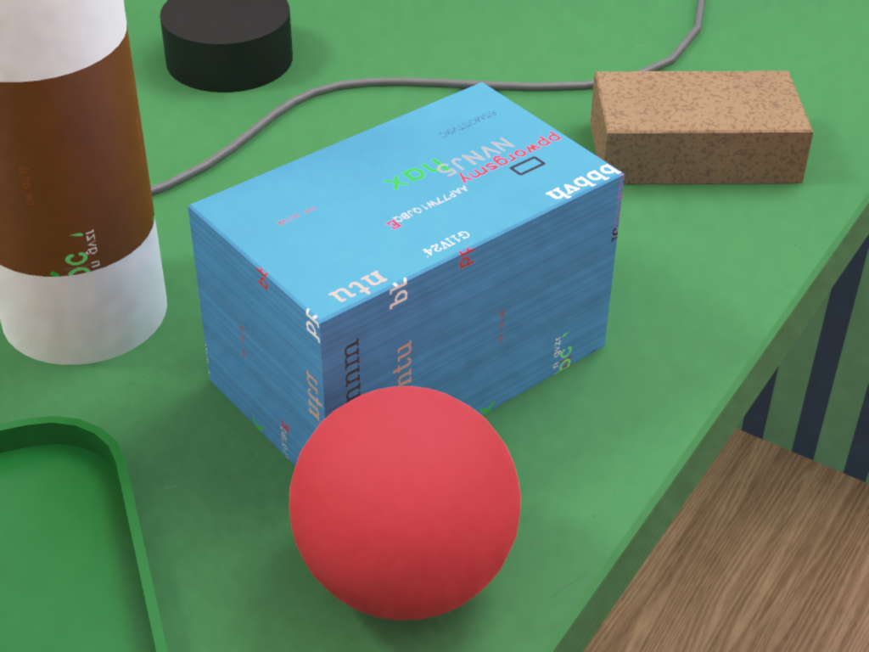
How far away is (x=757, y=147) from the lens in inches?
22.91

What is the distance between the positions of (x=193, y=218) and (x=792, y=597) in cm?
93.1

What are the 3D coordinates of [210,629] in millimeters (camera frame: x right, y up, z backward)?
(-66, -89, -421)

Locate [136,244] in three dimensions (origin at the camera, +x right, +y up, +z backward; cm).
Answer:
(-10.2, 2.8, -49.1)

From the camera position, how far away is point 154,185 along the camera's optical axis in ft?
1.913

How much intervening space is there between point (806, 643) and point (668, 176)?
0.741m

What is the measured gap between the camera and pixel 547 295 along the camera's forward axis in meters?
0.475

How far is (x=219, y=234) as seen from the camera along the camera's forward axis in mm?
441

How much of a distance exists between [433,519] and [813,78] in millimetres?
366

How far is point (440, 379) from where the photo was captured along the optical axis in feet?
1.515

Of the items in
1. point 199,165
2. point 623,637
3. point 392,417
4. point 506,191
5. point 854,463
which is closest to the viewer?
point 392,417

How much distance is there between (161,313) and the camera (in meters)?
0.523

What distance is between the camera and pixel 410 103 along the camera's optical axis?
0.639m

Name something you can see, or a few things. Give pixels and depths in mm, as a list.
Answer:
- box [701,126]: 579 mm

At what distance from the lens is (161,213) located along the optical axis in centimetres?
57.5

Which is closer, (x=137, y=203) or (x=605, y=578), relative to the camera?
(x=605, y=578)

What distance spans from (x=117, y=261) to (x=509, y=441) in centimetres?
14.6

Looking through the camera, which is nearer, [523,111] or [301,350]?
[301,350]
